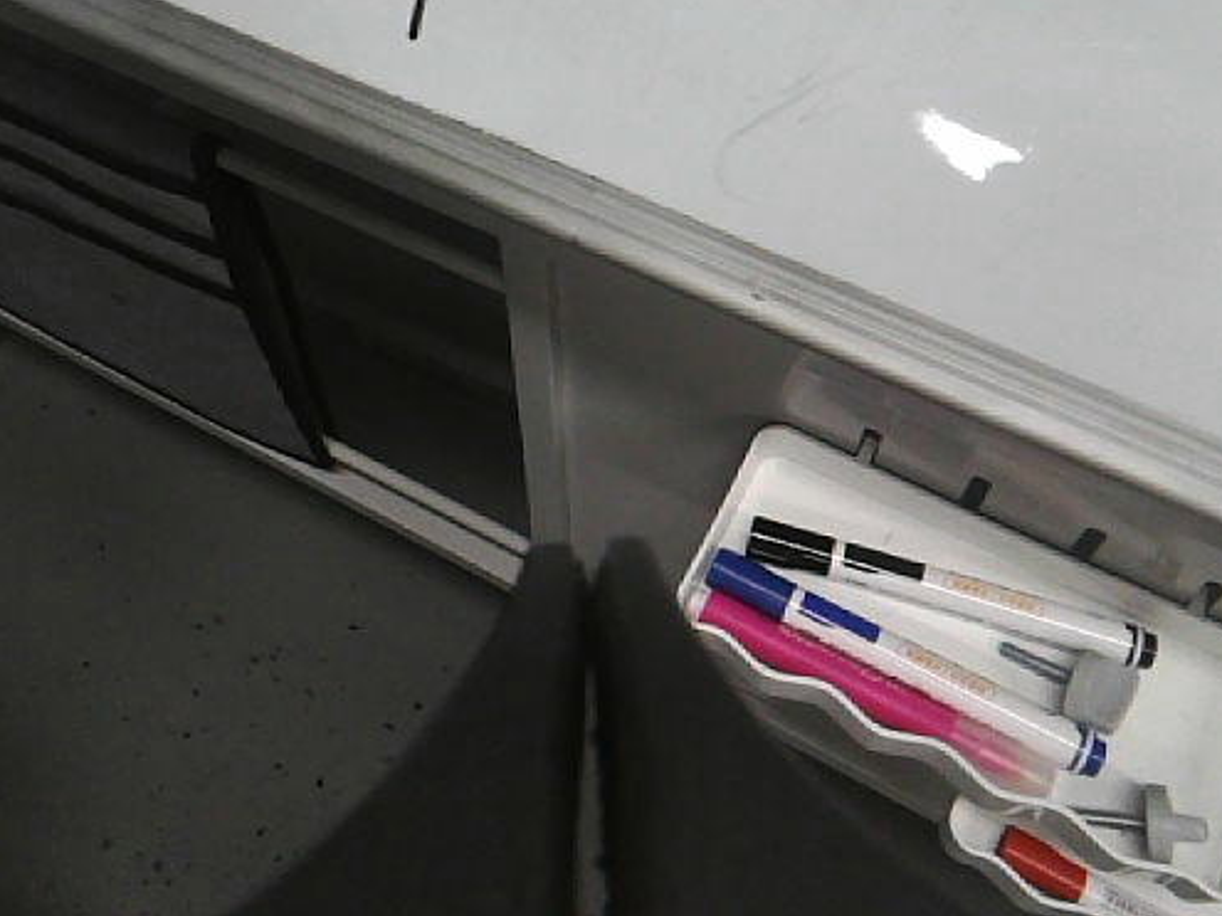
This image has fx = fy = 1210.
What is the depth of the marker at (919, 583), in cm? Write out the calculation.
True span ≈ 14.2 cm
Edges: (751, 535), (1156, 652)
Span in pixels = sqrt((1156 - 751)^2 + (652 - 535)^2) = 422 px
Depth = focal length * true span / span in pixels = 1210 * 14.2 / 422 = 40.7 cm
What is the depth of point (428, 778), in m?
0.07
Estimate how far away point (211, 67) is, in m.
0.38
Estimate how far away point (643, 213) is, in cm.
33.8
